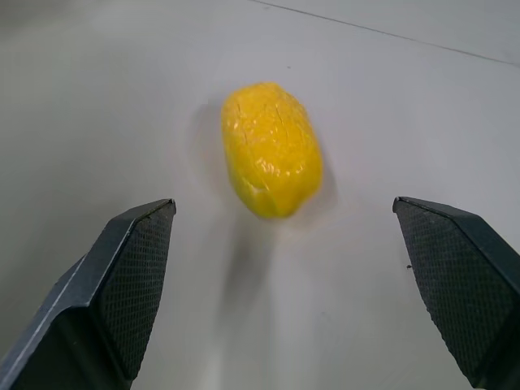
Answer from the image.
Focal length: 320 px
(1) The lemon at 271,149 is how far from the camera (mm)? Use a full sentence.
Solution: The distance between the lens and the lemon at 271,149 is 145 millimeters.
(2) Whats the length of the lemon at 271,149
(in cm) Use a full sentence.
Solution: The physical length of the lemon at 271,149 comes to roughly 7.0 centimeters.
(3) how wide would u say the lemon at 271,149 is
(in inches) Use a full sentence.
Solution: The span of the lemon at 271,149 from edge to edge is 1.8 inches.
